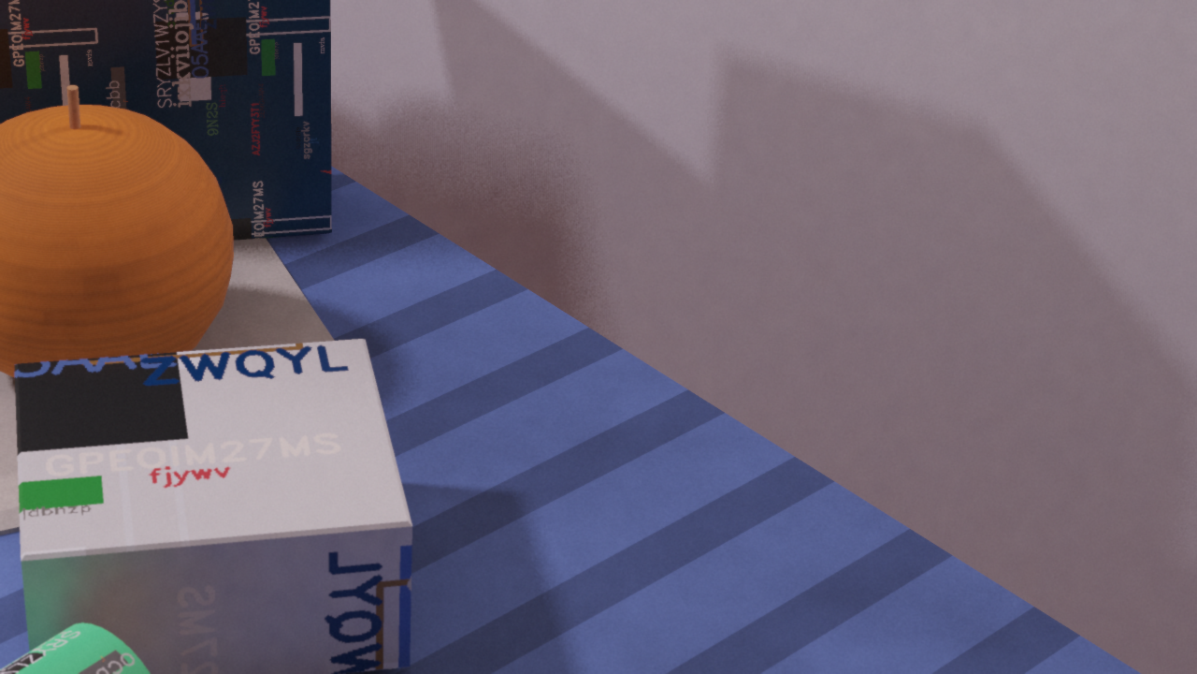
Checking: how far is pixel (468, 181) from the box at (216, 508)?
About 67 centimetres
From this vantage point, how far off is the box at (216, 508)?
About 48 centimetres
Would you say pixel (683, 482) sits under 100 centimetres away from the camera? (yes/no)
Yes
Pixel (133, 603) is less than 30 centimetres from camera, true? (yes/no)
No
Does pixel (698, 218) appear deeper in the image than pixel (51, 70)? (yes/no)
Yes
